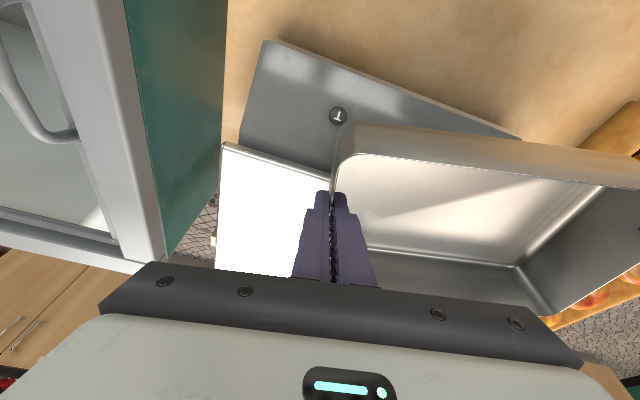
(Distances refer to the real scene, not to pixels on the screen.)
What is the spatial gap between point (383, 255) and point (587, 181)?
183mm

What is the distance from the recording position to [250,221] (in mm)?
277

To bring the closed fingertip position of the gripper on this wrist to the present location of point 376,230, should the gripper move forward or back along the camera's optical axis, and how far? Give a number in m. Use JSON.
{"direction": "forward", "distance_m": 0.061}

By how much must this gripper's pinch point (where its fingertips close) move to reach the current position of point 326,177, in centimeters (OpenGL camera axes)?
(-0.2, 2.6, -2.5)

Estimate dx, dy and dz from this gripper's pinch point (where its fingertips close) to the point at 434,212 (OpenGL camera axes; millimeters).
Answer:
(114, -10, -38)

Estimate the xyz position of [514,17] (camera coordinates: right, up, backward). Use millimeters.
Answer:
(189, 177, -224)

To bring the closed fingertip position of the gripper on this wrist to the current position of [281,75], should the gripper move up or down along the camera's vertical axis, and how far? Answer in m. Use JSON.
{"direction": "up", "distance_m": 0.123}

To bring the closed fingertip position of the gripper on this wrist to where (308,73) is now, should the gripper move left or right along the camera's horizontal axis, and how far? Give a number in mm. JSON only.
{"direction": "left", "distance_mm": 20}

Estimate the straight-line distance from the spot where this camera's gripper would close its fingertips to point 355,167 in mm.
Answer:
44

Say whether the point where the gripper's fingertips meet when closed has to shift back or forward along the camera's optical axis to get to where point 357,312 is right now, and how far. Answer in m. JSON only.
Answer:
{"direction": "back", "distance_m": 0.141}

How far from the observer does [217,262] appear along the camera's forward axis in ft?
1.099

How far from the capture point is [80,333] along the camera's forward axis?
0.168 ft

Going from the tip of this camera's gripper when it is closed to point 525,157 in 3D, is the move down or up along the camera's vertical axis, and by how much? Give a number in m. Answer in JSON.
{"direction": "up", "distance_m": 0.033}

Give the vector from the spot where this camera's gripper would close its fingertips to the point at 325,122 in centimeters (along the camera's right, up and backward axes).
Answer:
(-0.3, 8.2, -2.5)

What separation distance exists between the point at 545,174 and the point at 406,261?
0.167m

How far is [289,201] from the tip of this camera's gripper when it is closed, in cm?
6.1

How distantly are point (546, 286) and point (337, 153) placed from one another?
0.915 feet

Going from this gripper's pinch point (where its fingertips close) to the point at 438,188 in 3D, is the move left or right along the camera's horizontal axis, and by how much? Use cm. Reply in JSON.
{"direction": "right", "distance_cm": 10.8}

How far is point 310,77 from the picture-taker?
22.5 centimetres

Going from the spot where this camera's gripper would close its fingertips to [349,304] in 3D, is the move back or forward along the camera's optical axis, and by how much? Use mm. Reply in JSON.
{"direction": "back", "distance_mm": 139}
